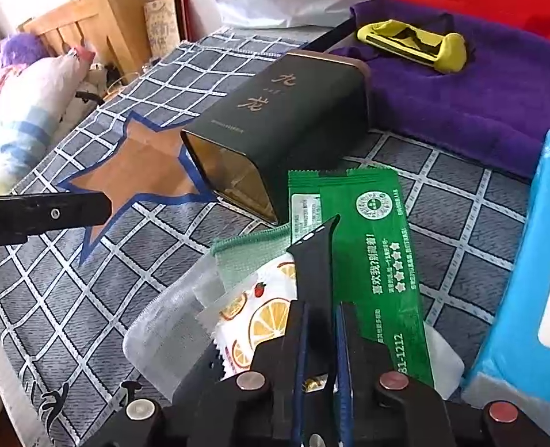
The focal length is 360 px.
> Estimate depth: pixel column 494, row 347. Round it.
11 cm.
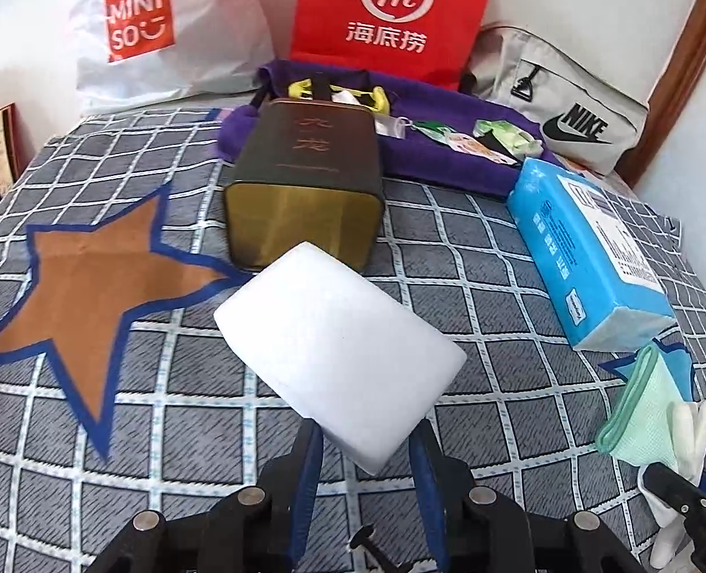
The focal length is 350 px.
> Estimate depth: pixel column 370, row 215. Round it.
17 cm.
